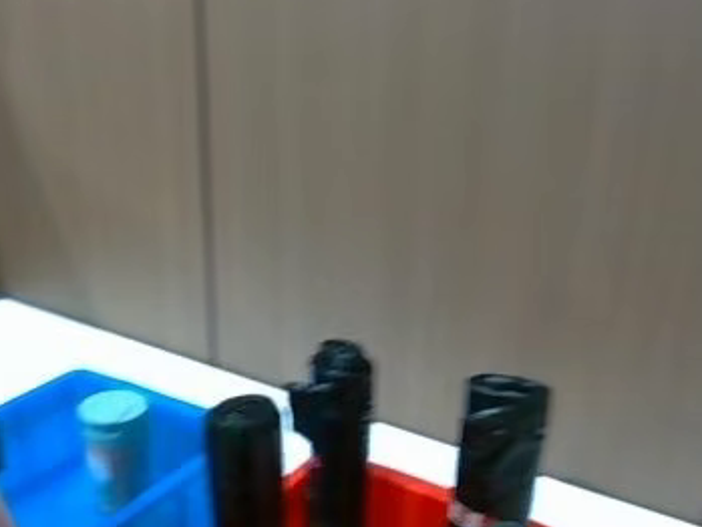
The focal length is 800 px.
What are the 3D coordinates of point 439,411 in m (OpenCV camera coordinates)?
(0.075, 0.126, 0.672)

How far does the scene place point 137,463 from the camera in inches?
21.45

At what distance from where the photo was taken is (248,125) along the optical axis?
0.691 meters

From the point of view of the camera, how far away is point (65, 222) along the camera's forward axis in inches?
33.16

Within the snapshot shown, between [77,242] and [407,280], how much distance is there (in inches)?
15.44

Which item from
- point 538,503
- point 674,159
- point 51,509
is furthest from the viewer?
point 538,503

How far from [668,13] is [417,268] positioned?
0.835 feet

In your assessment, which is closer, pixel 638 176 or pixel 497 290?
pixel 638 176

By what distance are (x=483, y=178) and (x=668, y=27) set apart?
156mm

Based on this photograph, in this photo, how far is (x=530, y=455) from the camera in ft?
1.368

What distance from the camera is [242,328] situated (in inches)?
29.93

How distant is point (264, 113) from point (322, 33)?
0.088 metres

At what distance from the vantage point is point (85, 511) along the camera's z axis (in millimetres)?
563

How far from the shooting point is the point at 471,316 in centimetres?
63.4

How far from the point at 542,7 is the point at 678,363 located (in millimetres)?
262

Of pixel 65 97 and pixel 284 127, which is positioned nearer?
pixel 284 127

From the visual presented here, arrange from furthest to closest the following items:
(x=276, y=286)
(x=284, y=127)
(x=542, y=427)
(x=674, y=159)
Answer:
(x=276, y=286) → (x=284, y=127) → (x=674, y=159) → (x=542, y=427)

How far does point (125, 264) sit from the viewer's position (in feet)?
2.674

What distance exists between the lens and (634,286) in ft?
1.847

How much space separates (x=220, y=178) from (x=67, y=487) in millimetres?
300

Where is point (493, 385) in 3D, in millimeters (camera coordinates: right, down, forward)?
(77, 67, 433)

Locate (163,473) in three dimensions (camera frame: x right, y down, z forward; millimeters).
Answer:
(-142, 159, 585)

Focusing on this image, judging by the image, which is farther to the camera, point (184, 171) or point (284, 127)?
point (184, 171)
